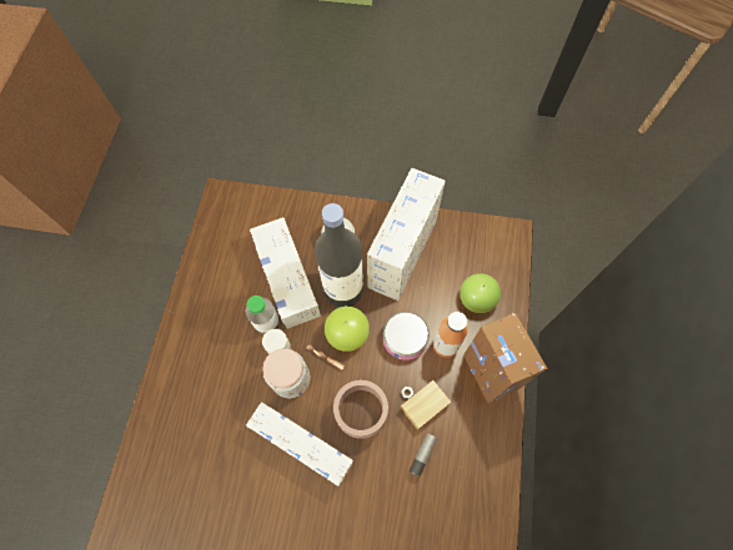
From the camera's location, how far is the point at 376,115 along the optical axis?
2092 mm

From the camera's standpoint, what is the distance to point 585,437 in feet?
3.950

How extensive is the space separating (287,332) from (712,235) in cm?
73.1

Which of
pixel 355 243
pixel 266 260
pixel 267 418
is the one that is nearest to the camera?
pixel 355 243

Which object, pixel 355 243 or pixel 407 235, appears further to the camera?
pixel 407 235

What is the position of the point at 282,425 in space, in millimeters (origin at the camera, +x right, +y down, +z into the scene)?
(-143, 257, 878)

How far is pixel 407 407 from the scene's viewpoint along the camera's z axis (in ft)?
2.963

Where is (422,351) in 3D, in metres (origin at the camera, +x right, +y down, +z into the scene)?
(0.102, 0.139, 0.946)

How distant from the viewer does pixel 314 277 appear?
103.0cm

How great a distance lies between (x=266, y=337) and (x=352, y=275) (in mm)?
201

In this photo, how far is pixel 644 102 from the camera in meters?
2.096

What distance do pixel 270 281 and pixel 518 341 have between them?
0.452m

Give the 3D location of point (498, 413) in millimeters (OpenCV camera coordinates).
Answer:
(234, 246, 921)

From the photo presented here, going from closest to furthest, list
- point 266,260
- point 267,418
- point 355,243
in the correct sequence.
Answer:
point 355,243
point 267,418
point 266,260

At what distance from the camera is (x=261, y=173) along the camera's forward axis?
199.0 cm

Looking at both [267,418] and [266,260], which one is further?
[266,260]

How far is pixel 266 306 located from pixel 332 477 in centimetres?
30.9

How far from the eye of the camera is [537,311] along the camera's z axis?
1.757 m

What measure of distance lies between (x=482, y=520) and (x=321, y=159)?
1.487m

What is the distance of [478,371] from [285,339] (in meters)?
0.346

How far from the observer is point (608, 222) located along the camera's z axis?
1885 mm

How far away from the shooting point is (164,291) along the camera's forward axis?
180.4 cm
